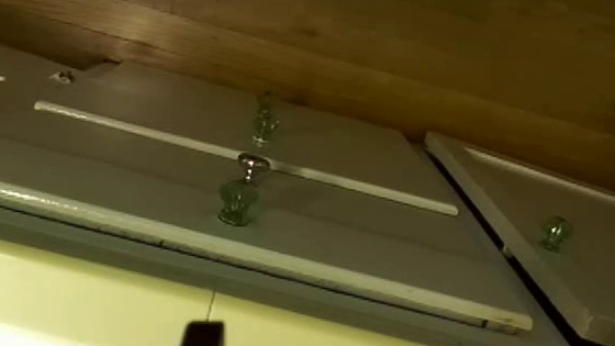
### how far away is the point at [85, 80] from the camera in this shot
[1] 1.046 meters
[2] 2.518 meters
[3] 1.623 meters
1

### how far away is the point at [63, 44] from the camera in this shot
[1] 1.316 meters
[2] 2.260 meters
1

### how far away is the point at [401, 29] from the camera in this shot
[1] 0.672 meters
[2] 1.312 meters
2

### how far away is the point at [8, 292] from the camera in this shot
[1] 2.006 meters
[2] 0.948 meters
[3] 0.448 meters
3

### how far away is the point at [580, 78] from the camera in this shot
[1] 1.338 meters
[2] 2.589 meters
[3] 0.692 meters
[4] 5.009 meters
1

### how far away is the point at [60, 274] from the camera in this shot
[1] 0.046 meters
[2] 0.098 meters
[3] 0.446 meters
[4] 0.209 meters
3

